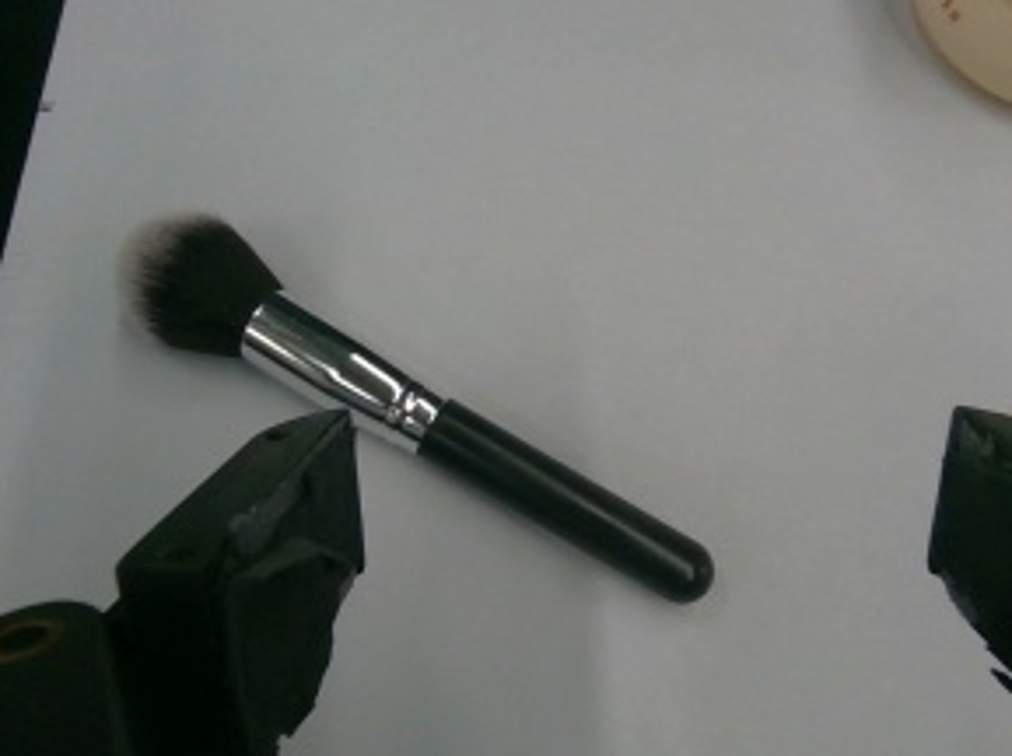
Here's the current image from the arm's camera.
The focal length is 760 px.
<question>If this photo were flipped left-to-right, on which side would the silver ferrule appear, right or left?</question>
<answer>Right.</answer>
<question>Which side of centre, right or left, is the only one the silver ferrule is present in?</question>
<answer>Left.</answer>
